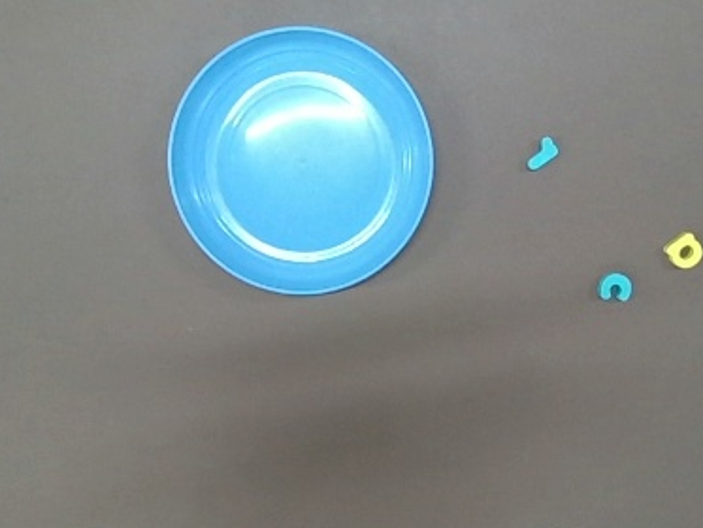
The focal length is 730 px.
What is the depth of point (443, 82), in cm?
55.8
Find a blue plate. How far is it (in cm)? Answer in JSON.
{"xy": [298, 149], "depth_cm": 56.0}
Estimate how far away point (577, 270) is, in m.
0.581
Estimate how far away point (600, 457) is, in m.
0.605
